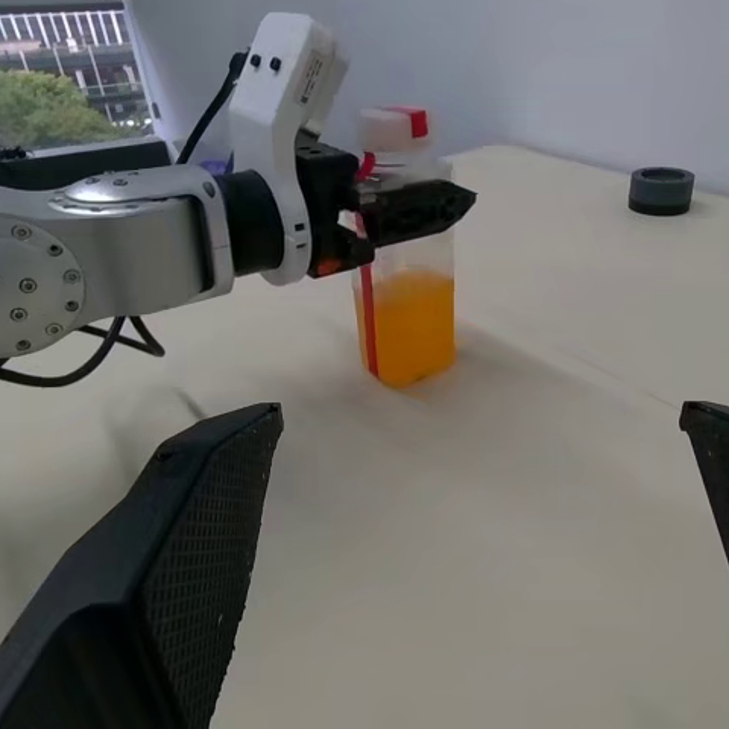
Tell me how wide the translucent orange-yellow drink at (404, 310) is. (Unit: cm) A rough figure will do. 6 cm
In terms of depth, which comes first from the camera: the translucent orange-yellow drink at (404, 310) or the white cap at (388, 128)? The white cap
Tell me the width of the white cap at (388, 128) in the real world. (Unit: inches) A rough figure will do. 1 in
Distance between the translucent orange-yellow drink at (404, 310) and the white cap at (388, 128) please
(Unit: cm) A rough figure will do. 11 cm
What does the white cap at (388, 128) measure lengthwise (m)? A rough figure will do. 0.04 m
